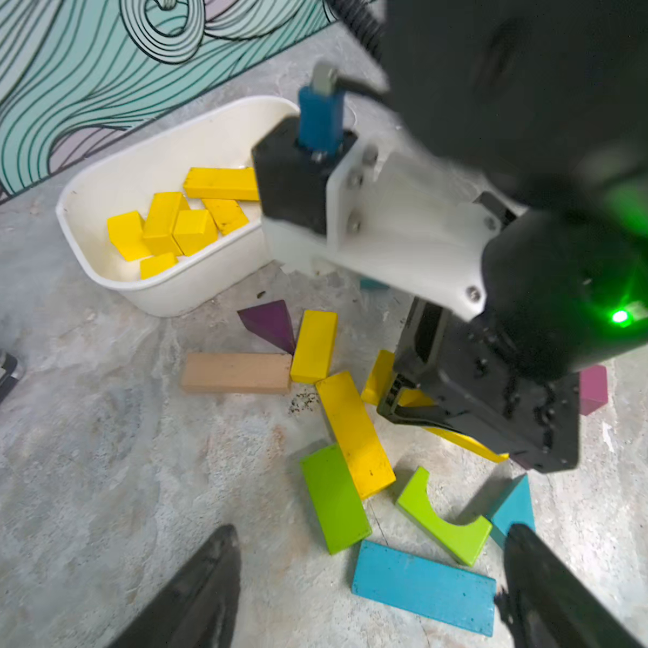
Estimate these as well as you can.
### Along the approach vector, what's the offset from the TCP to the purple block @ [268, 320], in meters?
~0.216 meters

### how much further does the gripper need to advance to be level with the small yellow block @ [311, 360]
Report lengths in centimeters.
~19.9 centimeters

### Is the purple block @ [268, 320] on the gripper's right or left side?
Left

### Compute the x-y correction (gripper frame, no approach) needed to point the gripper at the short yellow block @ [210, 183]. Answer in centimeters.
Left: 16.8 centimeters, then up: 4.4 centimeters

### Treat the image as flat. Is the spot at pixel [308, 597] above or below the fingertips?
Below

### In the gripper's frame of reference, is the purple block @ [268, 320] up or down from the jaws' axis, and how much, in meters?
Down: 0.044 meters

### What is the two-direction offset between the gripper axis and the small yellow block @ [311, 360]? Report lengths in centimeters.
Left: 5.0 centimeters, then down: 7.1 centimeters

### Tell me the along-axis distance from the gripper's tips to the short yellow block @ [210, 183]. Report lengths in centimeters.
~34.4 centimeters

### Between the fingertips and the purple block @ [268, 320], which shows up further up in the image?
The purple block @ [268, 320]

